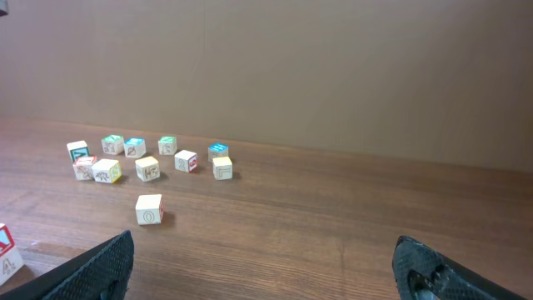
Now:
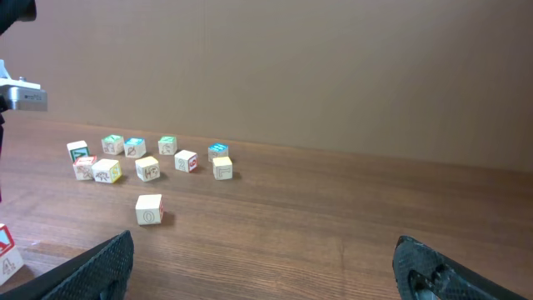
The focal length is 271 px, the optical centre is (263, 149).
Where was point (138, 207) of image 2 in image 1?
[138, 207]
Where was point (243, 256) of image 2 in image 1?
[243, 256]
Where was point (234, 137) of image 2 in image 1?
[234, 137]
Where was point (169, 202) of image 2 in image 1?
[169, 202]
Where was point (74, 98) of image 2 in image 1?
[74, 98]
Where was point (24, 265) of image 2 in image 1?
[24, 265]
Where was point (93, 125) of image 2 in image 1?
[93, 125]
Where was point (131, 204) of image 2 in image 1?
[131, 204]
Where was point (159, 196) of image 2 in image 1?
[159, 196]
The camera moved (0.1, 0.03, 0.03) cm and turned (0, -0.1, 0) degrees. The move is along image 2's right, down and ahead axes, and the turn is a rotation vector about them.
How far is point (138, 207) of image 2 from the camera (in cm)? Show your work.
Match in image 1: (138, 207)
Lens distortion: small
Without the rotation = (138, 207) rotated by (0, 0.1, 0) degrees = (139, 207)
Shift in x = 139 - 138 = 1 px, too small to triangulate
Depth by eye ~ 35.7 cm
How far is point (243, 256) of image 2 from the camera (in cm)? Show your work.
Match in image 1: (243, 256)
Lens distortion: small
Without the rotation = (243, 256) rotated by (0, 0.1, 0) degrees = (243, 256)
Shift in x = 243 - 243 = 0 px, too small to triangulate
Depth by eye ~ 33.0 cm
